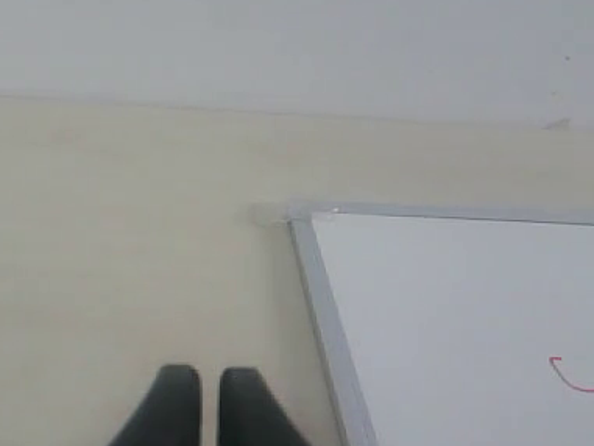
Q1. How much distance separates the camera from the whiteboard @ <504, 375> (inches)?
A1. about 16.0 inches

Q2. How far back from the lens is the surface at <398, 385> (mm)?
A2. about 389 millimetres

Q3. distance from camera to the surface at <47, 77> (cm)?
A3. about 64.6 centimetres

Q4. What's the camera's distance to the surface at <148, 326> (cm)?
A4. about 41.2 centimetres

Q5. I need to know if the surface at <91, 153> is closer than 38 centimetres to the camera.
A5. no

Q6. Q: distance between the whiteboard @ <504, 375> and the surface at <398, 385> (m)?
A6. about 0.058 metres

